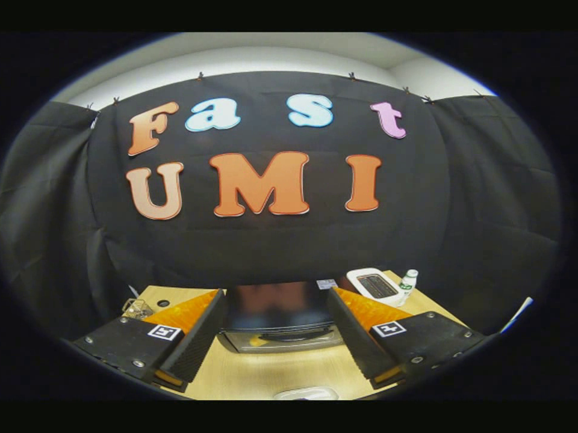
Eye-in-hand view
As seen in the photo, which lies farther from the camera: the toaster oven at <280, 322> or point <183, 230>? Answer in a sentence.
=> Point <183, 230> is deeper.
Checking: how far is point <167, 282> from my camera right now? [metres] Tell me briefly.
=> 0.844 metres from the camera.
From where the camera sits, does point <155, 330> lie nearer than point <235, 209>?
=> Yes.
